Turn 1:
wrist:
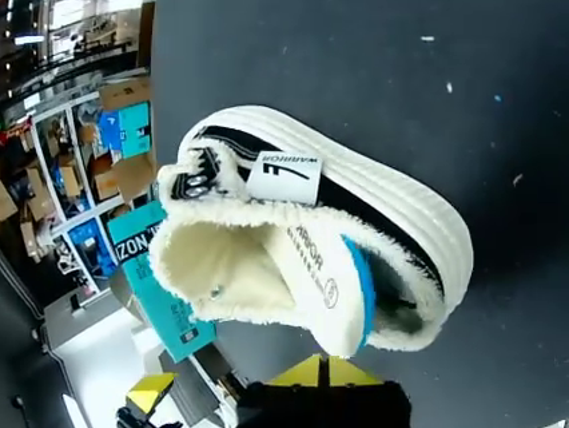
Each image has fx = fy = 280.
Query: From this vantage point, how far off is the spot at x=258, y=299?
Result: 16.2 cm.
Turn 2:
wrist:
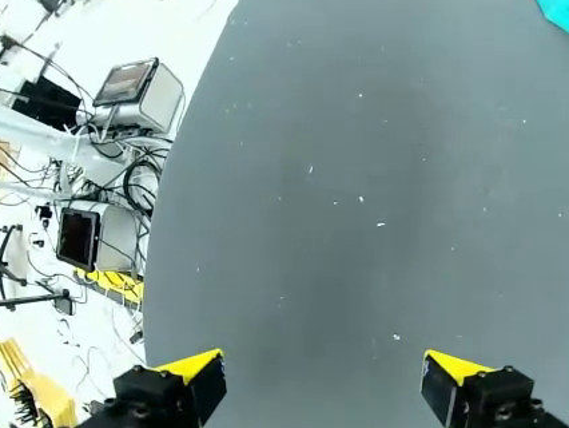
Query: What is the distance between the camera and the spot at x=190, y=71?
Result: 115.8 cm.
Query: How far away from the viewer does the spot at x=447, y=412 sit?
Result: 6.4 cm.
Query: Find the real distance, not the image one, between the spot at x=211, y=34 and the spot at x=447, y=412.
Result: 158.1 cm.
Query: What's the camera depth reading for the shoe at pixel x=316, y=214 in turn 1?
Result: 11.4 cm.
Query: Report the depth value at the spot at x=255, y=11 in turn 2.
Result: 28.8 cm.
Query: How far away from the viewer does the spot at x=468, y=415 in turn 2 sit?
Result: 5.3 cm.
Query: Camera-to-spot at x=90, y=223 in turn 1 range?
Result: 246.3 cm.
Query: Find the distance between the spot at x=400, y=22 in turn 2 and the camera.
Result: 25.2 cm.
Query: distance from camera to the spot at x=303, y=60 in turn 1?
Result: 16.4 cm.
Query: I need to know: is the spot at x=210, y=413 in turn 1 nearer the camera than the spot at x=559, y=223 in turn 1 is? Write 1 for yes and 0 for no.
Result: 0
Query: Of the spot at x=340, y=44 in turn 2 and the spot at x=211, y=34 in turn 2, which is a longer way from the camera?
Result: The spot at x=211, y=34 in turn 2.
